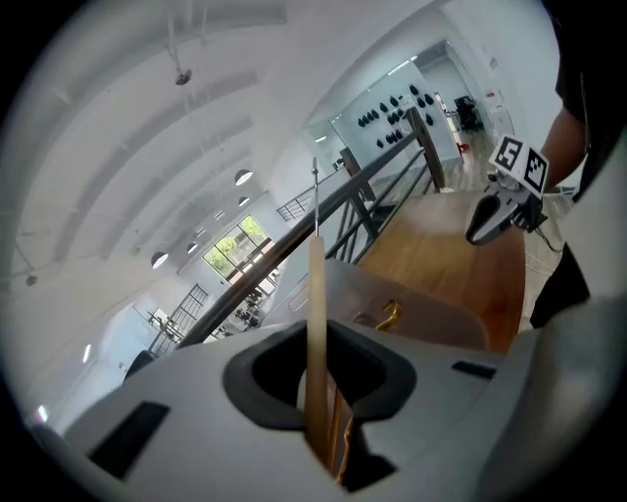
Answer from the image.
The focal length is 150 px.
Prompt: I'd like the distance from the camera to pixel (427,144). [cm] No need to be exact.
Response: 132 centimeters.

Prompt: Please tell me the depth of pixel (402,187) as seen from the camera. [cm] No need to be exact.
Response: 293 centimeters.

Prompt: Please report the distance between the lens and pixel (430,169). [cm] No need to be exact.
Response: 142 centimeters.

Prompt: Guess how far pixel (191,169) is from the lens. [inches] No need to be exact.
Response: 121 inches.

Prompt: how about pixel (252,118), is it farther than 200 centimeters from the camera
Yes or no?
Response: Yes.

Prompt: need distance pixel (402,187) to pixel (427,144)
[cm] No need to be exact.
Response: 173 centimeters.

